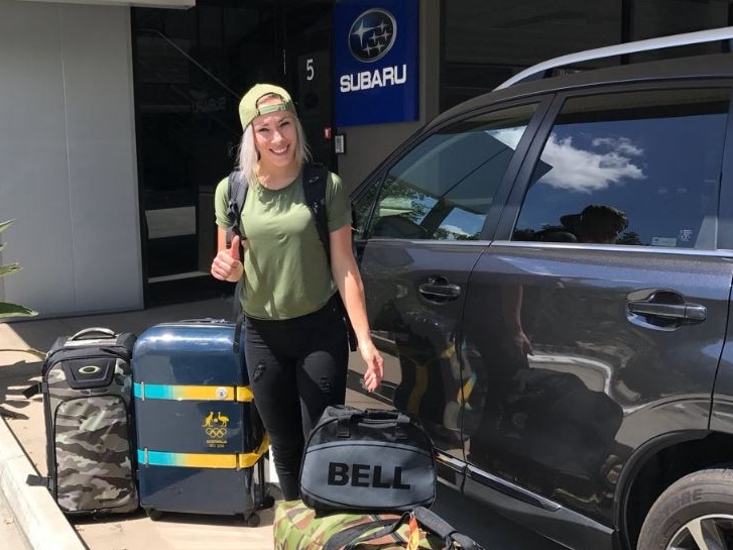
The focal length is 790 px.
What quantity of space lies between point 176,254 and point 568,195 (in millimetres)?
6214

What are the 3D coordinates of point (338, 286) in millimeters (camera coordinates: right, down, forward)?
(-101, 40, 2801)

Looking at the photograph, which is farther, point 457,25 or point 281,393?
point 457,25

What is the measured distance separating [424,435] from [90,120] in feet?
18.5

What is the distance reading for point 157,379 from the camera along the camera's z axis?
10.9 ft

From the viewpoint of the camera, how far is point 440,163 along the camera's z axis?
320 cm

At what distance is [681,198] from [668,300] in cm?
34

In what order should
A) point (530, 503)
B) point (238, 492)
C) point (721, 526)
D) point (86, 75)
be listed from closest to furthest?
point (721, 526)
point (530, 503)
point (238, 492)
point (86, 75)

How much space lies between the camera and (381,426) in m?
2.57

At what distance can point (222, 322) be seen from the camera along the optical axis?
3475 mm

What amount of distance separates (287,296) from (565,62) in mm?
1425

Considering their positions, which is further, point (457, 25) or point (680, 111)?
point (457, 25)

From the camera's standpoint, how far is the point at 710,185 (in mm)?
2264

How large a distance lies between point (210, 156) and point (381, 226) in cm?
527

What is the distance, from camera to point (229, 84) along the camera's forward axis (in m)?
8.51

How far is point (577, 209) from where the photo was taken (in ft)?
8.65

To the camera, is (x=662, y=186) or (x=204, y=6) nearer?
(x=662, y=186)

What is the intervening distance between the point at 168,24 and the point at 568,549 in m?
6.82

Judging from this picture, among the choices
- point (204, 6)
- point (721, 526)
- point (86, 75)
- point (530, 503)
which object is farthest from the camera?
point (204, 6)

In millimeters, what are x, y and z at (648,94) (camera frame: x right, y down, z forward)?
(893, -571, 2507)

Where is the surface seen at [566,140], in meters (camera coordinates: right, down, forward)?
(0.69, -0.46, 2.72)

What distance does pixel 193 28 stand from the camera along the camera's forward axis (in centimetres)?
822

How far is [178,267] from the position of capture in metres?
8.30
